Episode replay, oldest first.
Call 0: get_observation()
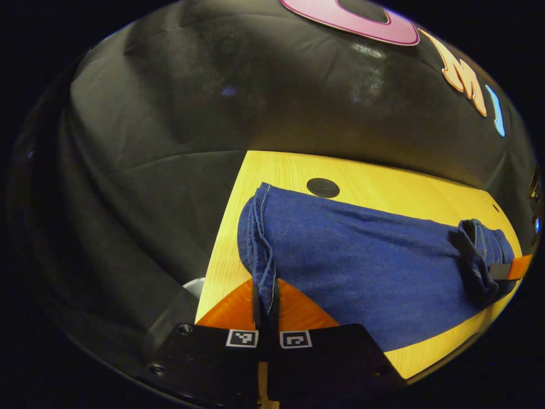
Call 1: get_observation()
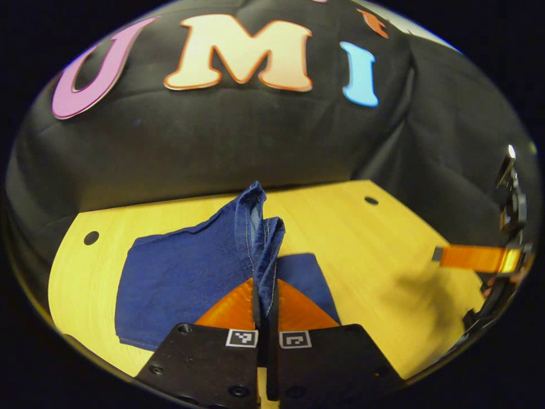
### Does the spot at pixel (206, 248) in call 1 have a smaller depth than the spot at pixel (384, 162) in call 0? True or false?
true

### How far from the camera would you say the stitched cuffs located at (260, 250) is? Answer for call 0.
0.168 metres

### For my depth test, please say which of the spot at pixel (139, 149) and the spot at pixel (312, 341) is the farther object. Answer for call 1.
the spot at pixel (139, 149)

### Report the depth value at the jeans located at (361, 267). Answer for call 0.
0.158 metres

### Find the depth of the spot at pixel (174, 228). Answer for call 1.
0.349 metres

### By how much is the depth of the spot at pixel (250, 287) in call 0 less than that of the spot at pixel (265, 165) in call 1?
0.314 metres

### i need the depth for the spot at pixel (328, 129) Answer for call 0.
0.330 metres

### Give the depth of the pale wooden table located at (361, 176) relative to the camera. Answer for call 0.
0.338 metres

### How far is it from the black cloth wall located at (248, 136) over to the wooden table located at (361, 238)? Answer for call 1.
0.358 metres

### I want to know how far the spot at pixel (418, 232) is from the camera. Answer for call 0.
0.190 metres

